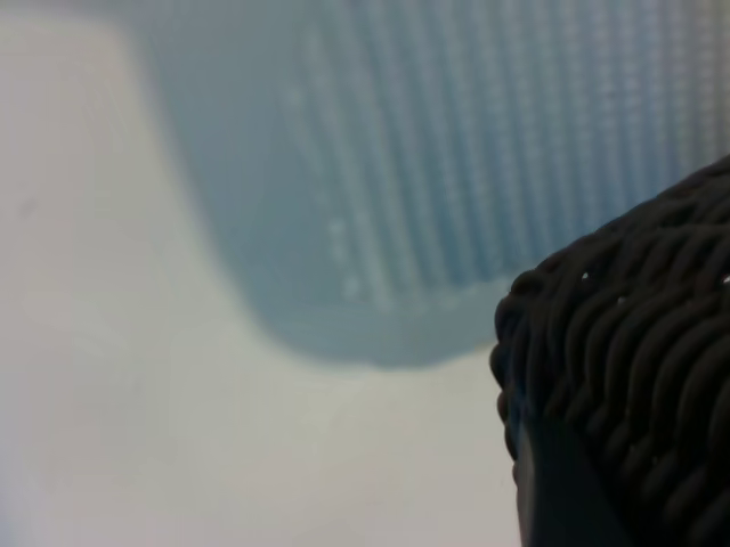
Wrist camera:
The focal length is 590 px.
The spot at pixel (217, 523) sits 22 centimeters from the camera.
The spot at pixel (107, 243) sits 17 centimeters from the camera.
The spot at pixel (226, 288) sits 18 centimeters from the camera.
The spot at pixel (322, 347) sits 20 centimeters from the camera.
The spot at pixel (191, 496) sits 21 centimeters from the camera.
